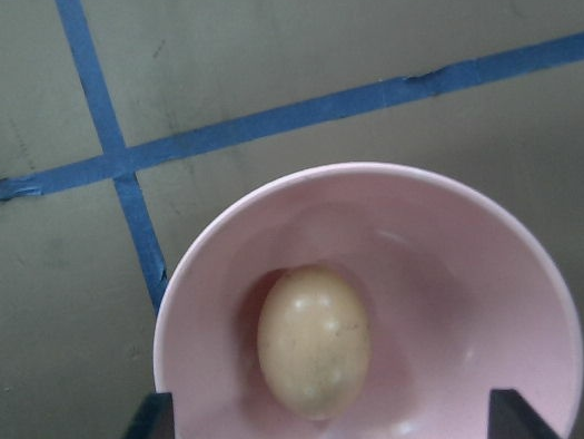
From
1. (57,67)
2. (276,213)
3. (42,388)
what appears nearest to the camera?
(276,213)

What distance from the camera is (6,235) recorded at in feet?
0.74

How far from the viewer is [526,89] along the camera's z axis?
19.5cm

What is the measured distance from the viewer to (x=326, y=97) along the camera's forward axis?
0.661ft

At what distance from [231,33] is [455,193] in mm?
109

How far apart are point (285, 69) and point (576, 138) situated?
4.53 inches

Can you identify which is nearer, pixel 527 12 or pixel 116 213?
pixel 527 12

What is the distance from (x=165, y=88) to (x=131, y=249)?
2.74 inches

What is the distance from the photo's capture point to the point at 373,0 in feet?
0.64

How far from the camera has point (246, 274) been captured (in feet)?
0.67

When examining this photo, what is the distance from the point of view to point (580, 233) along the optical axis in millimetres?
203

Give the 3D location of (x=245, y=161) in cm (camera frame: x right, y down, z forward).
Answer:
(-1.9, -2.4, 20.9)

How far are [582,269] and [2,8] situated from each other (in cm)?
25.6

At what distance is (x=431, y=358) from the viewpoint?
20.9 cm

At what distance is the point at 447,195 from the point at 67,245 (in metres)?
0.16

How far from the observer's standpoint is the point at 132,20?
0.668ft

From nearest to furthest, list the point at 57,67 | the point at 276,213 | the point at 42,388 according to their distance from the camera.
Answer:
the point at 276,213, the point at 57,67, the point at 42,388

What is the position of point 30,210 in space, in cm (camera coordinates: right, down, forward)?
(-11.4, -0.4, 22.3)

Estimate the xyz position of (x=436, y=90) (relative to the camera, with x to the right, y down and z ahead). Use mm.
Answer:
(55, -49, 197)

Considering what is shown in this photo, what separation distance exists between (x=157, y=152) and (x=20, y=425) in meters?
0.15

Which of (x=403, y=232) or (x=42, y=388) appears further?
(x=42, y=388)

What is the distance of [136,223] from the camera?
219 millimetres

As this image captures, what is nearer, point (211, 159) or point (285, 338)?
point (285, 338)
